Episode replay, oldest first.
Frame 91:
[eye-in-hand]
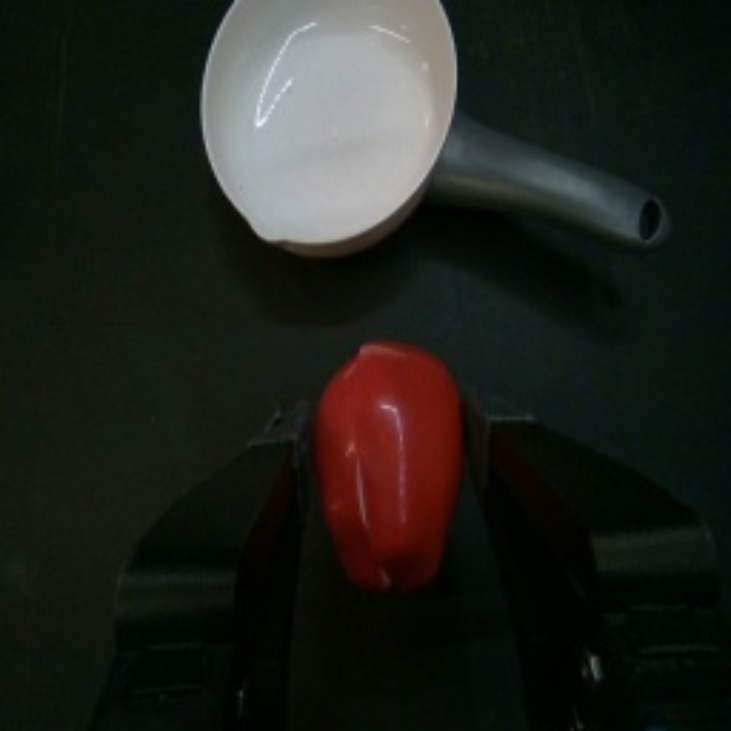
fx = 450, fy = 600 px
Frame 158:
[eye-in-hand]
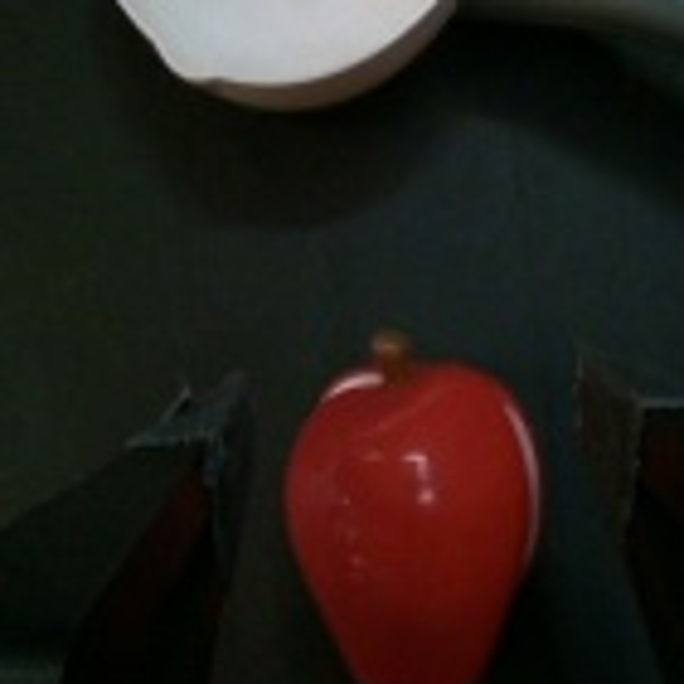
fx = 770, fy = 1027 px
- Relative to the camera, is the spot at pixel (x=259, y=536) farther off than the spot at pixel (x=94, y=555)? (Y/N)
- Y.
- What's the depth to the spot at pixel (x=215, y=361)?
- 0.204 meters.
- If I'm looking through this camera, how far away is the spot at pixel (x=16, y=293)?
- 0.216 meters.
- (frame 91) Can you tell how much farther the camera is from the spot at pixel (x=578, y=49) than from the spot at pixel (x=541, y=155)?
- 0.035 meters.
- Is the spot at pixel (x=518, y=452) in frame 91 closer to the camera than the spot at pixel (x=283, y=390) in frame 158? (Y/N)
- Y.
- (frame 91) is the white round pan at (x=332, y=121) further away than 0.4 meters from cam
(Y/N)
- N.
